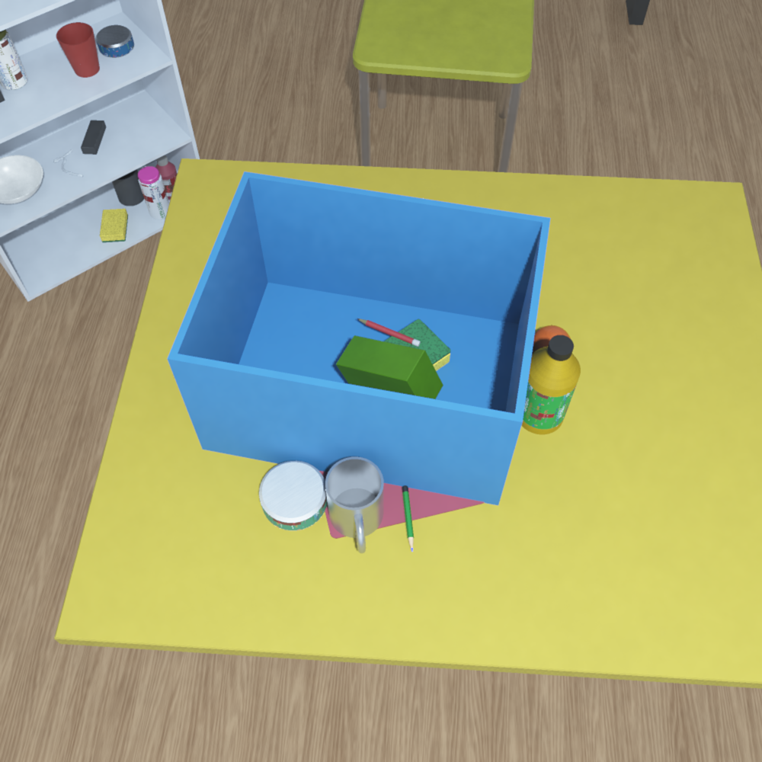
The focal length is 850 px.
**How wide does the hand have to open to take the can at (x=293, y=495)?
[1] 47 millimeters [2] 82 millimeters**
[2] 82 millimeters

**If you measured straight from the pen at (x=390, y=332) to the can at (x=293, y=495) with a ruler, what would you get?
[1] 458 millimeters [2] 101 millimeters [3] 168 millimeters [4] 277 millimeters**
[4] 277 millimeters

**distance from camera to the can at (x=293, y=495)?
[1] 500 millimeters [2] 2245 millimeters [3] 1060 millimeters**
[3] 1060 millimeters

